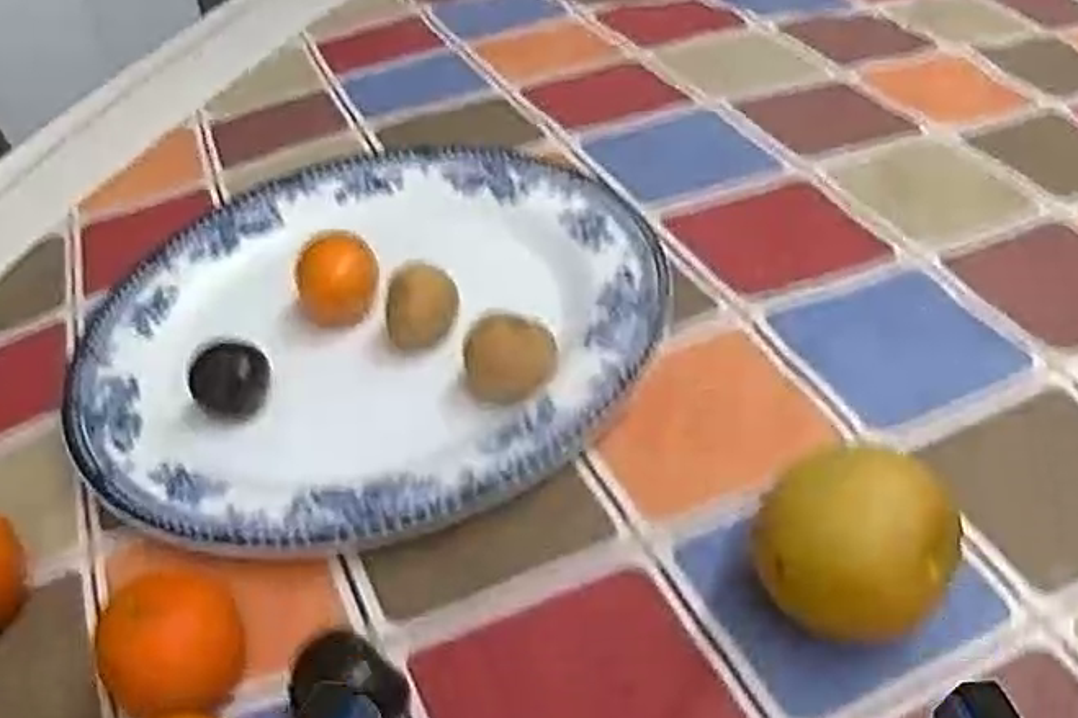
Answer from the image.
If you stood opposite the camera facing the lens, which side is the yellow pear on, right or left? Left
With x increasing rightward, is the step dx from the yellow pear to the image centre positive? No
